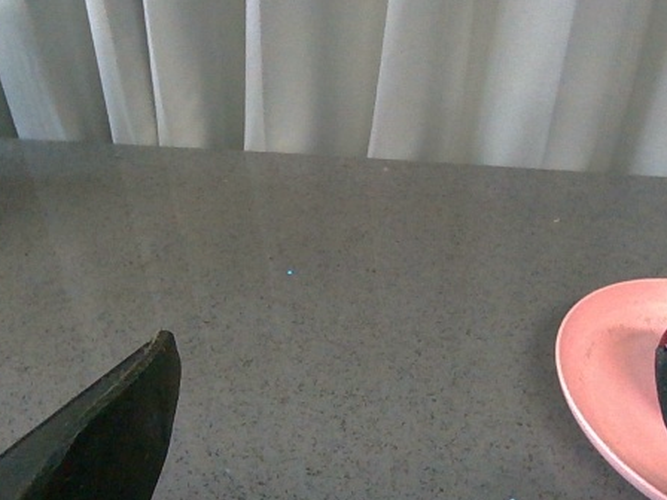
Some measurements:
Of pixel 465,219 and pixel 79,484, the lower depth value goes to pixel 79,484.
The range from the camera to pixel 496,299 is twenty inches.
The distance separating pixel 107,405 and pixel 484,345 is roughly sixteen inches.
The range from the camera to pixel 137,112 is thirty inches.
